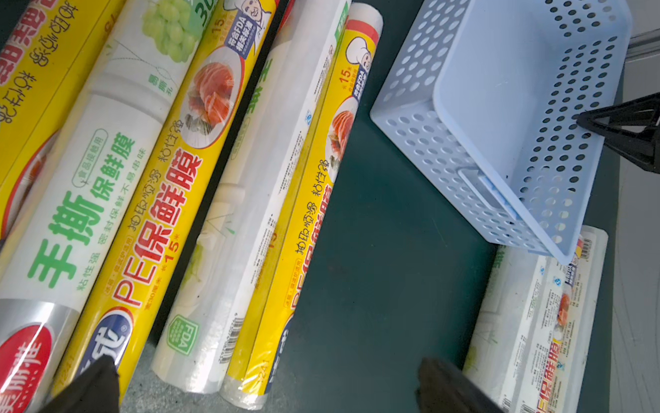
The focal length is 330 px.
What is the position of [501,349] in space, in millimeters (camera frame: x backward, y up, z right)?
(-394, -138, 173)

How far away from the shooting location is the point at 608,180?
68.4 cm

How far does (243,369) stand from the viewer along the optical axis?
224 mm

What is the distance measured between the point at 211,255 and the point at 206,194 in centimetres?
5.7

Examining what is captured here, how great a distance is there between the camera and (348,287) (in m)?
0.326

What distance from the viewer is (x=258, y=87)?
0.769 ft

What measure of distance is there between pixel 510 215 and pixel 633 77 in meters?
0.580

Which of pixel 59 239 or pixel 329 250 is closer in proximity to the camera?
pixel 59 239

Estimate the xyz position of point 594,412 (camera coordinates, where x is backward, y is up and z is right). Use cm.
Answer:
(-64.8, -31.4, 42.3)

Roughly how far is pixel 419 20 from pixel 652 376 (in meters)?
0.683

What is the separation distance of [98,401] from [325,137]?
8.27 inches

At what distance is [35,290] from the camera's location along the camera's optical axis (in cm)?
14.4

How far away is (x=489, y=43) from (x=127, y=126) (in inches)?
17.64

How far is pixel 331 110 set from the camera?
0.262 meters

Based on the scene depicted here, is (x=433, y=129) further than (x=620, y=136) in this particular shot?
No

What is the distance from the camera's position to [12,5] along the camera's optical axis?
0.166m

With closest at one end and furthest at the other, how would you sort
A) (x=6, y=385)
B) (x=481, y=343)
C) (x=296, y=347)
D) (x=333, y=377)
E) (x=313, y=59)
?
(x=6, y=385) → (x=313, y=59) → (x=296, y=347) → (x=333, y=377) → (x=481, y=343)

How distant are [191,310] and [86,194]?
8.8 centimetres

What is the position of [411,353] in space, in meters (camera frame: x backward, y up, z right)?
(-0.379, -0.143, 0.081)

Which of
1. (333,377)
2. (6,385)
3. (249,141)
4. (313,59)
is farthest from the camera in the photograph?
(333,377)

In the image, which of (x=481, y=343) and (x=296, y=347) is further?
(x=481, y=343)

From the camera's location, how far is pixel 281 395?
0.935 ft

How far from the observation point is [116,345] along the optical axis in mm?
174
